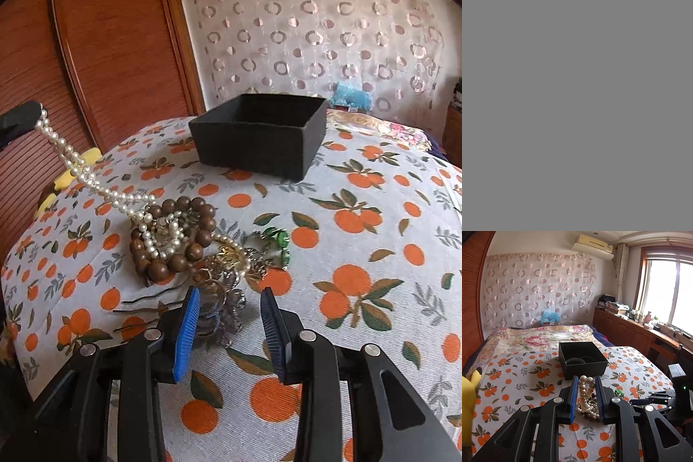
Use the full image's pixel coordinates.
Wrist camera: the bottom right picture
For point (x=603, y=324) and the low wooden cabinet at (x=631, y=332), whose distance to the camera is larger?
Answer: point (x=603, y=324)
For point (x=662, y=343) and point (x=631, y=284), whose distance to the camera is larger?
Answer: point (x=631, y=284)
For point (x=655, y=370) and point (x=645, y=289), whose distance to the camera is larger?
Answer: point (x=645, y=289)
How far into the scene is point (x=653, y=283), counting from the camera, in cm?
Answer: roughly 144 centimeters
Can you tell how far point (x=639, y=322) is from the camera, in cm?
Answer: roughly 160 centimeters
